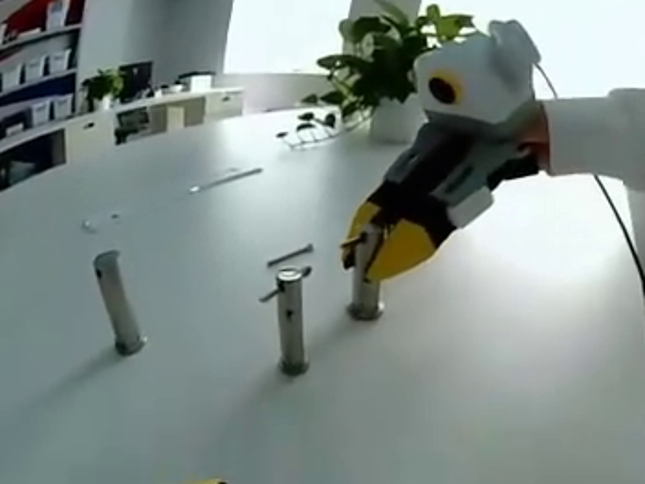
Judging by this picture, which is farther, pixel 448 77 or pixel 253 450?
pixel 448 77

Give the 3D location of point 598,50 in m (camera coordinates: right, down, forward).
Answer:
(1.483, -1.271, 1.680)

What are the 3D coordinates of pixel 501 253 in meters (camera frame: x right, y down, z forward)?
(0.191, 0.009, 0.383)

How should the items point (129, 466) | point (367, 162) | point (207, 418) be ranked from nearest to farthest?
point (129, 466) → point (207, 418) → point (367, 162)

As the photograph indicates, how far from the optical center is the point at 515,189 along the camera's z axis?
2.092ft

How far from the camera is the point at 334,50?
3.10 metres

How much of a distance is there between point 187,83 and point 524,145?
4049 mm

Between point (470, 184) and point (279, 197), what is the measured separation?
1.034 ft

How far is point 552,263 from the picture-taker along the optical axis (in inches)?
14.64

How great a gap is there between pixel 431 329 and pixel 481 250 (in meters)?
0.17

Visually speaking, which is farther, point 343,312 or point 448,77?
point 343,312

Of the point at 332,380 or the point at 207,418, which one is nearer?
the point at 207,418

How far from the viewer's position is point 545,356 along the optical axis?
0.23 metres

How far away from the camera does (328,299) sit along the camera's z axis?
29.7 centimetres

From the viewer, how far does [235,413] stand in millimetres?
196

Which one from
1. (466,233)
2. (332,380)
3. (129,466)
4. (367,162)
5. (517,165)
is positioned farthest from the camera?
(367,162)

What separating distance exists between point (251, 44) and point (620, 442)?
4.40 meters

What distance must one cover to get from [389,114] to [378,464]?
0.82 m

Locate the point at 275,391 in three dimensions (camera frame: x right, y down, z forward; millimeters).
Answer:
(-30, 83, 211)

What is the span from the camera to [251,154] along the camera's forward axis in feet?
2.45

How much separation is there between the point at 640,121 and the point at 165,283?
16.04 inches

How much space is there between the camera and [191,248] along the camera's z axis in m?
0.38

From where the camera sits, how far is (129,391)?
208 millimetres
